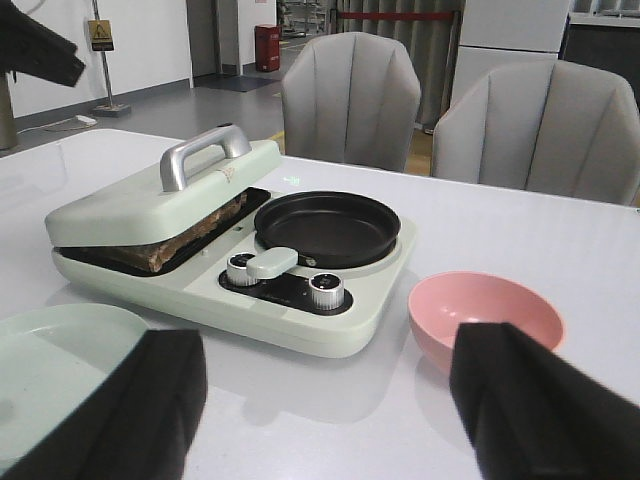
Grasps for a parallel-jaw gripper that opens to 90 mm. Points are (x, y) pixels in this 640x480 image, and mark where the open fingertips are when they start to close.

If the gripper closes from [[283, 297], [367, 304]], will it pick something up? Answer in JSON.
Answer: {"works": false, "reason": "blocked"}

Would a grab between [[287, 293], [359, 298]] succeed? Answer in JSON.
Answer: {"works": false, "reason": "blocked"}

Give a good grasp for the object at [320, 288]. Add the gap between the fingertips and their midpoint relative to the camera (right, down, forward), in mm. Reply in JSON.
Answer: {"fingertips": [[301, 309], [346, 283]], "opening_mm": 61, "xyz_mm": [7, 61, 442]}

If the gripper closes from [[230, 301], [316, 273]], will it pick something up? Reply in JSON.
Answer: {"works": true}

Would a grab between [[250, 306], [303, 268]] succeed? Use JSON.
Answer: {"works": true}

